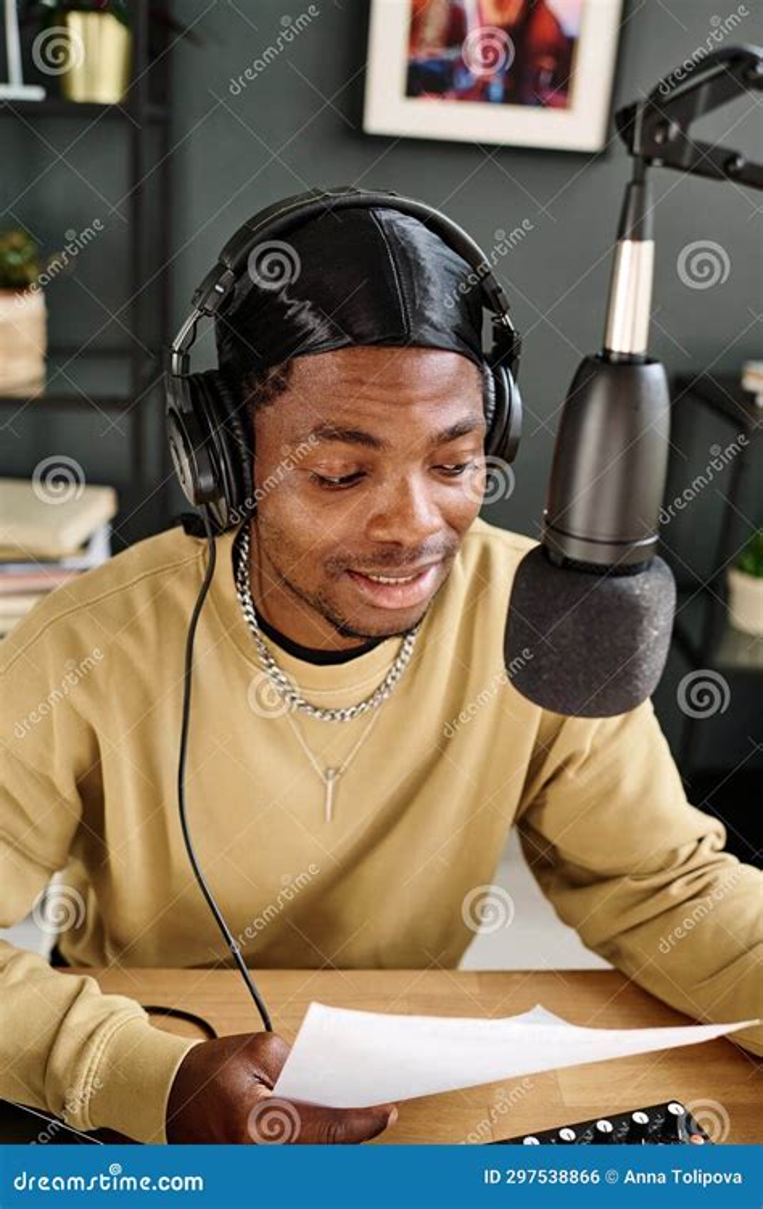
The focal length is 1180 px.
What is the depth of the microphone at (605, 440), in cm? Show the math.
Opposite edges: (644, 163), (539, 706)
Real size across the line of sight ≈ 28.8 cm
Size in pixels = √((644 - 539)² + (706 - 163)²) = 553 px
Depth = focal length × real size / size in pixels = 1180 × 28.8 / 553 = 61.5 cm
